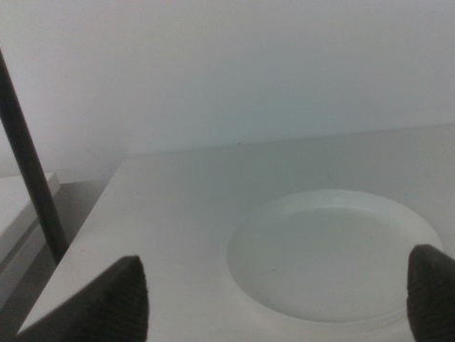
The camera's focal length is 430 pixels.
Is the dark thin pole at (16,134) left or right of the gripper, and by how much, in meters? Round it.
left 0.24
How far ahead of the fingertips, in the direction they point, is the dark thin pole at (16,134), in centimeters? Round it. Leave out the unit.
29
